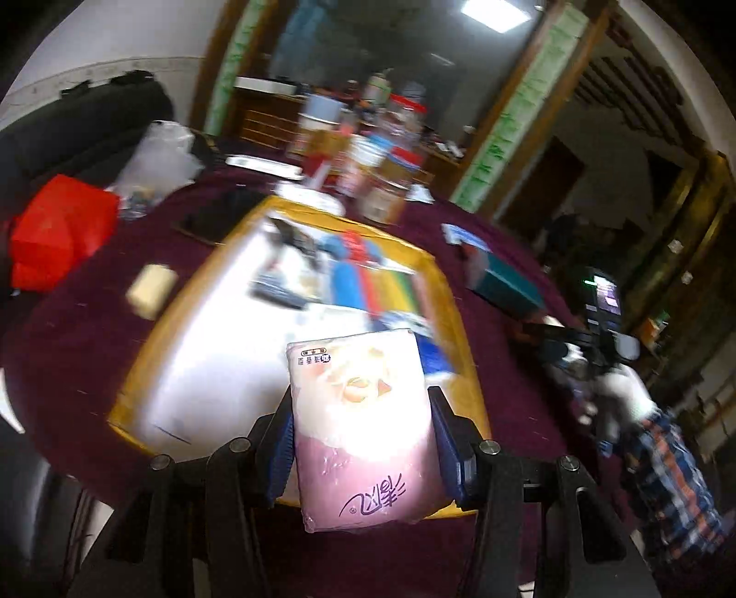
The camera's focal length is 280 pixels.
Is pixel [485, 110] nearer the camera than pixel [391, 153], or is it the reverse?
Answer: pixel [391, 153]
How much distance lies between pixel [485, 110] and pixel [391, 153], point to point? [inches]
Answer: 45.7 inches
How far away does pixel [486, 370] sit from the point where this was shot? [inches]
Answer: 12.5 inches
